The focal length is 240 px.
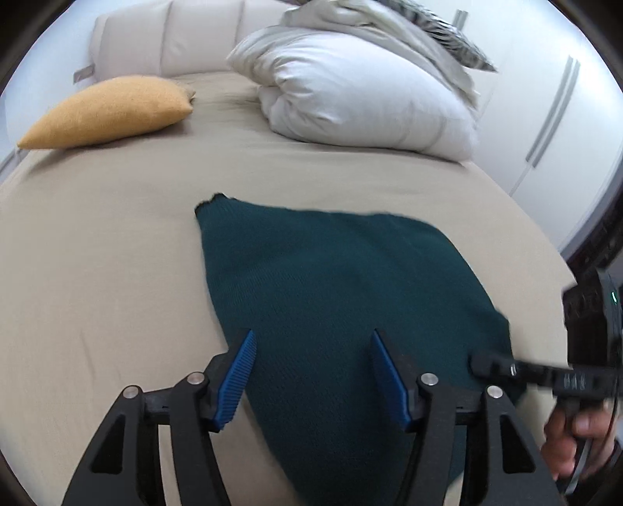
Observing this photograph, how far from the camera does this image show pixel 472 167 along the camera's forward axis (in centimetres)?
69.6

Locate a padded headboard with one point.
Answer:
(163,42)

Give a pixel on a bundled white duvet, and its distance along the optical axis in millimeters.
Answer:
(361, 89), 311 millimeters

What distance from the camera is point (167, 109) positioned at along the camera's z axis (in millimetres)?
302

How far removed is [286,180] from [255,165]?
0.184 ft

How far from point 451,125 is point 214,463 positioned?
0.645 meters

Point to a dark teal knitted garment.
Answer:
(330,280)

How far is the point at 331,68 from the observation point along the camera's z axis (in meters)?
0.287

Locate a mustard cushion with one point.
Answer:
(108, 111)

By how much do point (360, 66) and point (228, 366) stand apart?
450 mm

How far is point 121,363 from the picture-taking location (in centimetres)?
11.5

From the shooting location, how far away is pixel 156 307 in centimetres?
15.0

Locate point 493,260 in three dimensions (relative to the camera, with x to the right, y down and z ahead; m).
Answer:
(0.294, -0.015, 0.308)

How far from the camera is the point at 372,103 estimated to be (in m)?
0.331

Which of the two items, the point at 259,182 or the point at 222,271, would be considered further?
the point at 259,182

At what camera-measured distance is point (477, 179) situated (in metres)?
0.593

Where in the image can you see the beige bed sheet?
(97, 241)

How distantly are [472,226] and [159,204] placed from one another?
472 millimetres

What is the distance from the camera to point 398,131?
39.6 centimetres

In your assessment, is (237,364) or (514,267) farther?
(514,267)

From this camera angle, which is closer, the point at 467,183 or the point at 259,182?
the point at 259,182

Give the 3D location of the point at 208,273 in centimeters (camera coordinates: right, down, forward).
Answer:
(-7.9, 0.3, 17.2)
